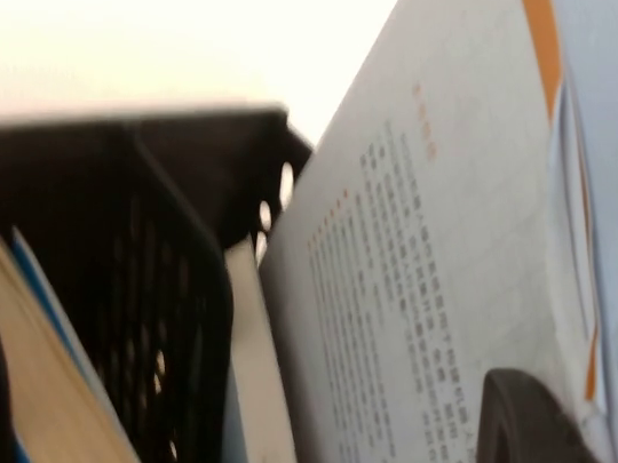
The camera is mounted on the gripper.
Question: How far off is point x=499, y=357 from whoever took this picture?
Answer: ~11.2 cm

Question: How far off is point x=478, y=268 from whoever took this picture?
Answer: ~11.5 cm

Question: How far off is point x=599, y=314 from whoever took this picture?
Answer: ~8.7 cm

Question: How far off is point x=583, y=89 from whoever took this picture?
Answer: ~9.0 cm

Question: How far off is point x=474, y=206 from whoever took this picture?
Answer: ~11.6 cm

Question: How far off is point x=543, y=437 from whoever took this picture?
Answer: ~8.5 cm

